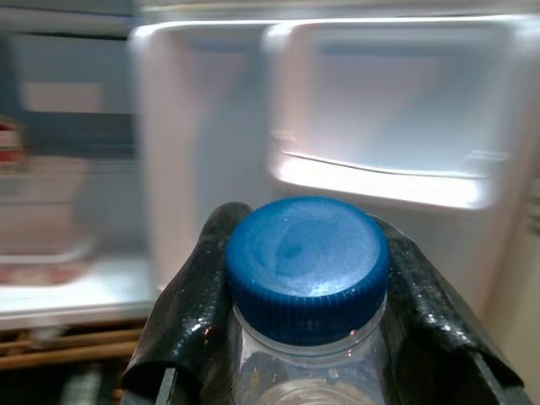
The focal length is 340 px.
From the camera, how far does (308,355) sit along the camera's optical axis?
63mm

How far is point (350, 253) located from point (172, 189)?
14.42 inches

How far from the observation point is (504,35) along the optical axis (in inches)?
9.79

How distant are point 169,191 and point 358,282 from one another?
370mm

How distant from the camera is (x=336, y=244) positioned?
0.210 feet

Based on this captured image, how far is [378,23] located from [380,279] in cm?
28.3

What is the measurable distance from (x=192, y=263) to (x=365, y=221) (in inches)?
1.42

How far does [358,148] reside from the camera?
314mm

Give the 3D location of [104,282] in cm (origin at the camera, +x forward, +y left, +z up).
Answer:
(58.6, 28.7, -14.6)

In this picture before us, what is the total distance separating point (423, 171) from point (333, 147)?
0.082 metres

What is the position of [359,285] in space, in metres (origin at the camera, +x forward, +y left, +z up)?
(0.058, -0.015, -0.015)

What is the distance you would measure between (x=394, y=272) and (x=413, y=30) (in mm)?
278

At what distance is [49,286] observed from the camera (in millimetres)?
575

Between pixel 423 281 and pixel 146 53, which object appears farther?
pixel 146 53

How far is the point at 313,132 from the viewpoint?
1.068ft

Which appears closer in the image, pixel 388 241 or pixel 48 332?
pixel 388 241

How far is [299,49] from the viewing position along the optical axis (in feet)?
1.002

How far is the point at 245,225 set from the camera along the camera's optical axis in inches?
2.71

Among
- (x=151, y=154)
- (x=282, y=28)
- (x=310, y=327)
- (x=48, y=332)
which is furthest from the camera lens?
(x=48, y=332)

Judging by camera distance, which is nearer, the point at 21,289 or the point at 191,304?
the point at 191,304

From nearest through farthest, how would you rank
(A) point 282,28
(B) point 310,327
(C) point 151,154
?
(B) point 310,327
(A) point 282,28
(C) point 151,154

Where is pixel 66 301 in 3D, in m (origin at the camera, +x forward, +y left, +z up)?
(0.544, 0.328, -0.167)

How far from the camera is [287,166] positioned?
0.320m
